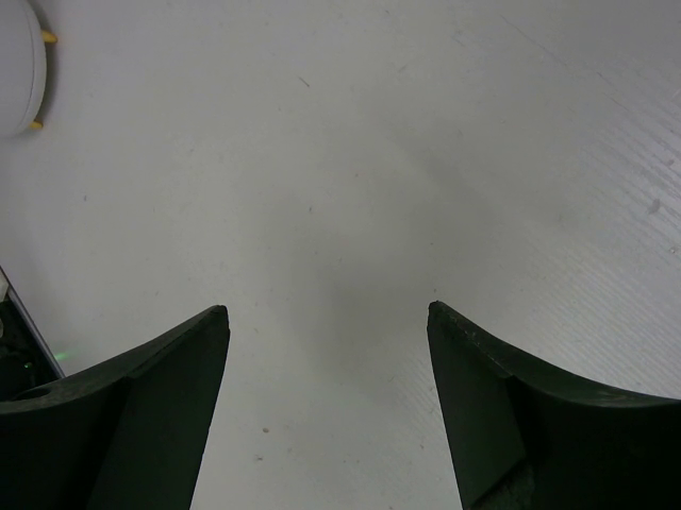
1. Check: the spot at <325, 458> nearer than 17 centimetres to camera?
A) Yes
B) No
B
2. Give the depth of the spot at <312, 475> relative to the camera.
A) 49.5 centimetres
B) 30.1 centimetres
B
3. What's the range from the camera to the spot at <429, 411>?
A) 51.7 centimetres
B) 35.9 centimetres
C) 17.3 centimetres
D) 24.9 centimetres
D
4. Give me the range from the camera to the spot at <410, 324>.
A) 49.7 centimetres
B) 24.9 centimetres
B
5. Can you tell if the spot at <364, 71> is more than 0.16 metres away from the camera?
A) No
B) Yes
B
